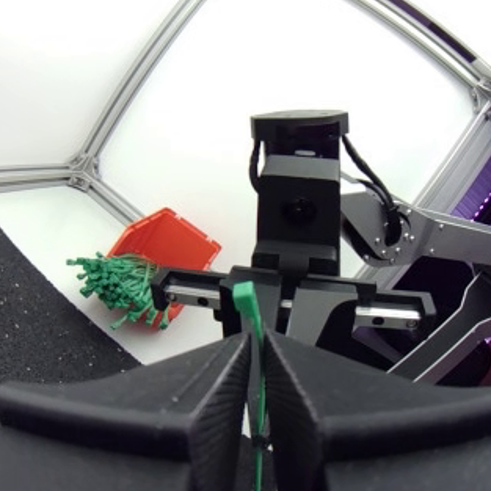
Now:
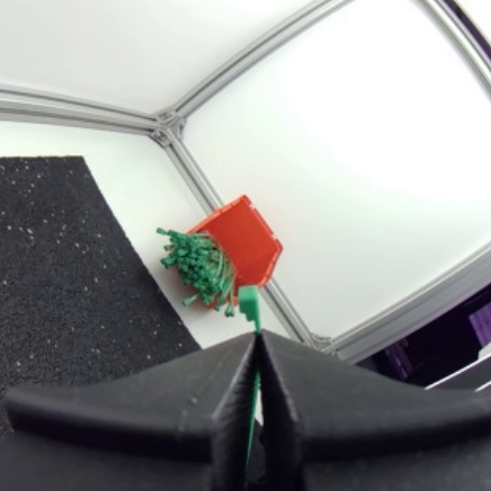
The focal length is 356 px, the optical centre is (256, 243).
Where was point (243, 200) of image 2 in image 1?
[166, 212]
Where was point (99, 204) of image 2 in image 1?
[14, 257]
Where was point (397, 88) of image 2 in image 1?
[285, 51]
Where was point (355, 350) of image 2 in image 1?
hidden
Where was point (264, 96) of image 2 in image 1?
[161, 108]
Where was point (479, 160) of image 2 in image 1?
[394, 90]
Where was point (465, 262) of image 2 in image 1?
[419, 197]
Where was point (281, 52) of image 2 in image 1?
[164, 61]
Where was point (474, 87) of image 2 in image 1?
[363, 20]
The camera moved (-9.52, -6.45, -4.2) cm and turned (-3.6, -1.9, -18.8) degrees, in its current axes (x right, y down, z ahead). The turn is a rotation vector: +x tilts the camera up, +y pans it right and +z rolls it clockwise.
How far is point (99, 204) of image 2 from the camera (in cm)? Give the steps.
Match in image 1: (14, 257)
Lens distortion: too large to triangulate
Estimated depth: about 49.4 cm
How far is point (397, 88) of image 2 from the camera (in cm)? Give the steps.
Match in image 1: (285, 51)
Lens distortion: too large to triangulate
Estimated depth: about 71.1 cm
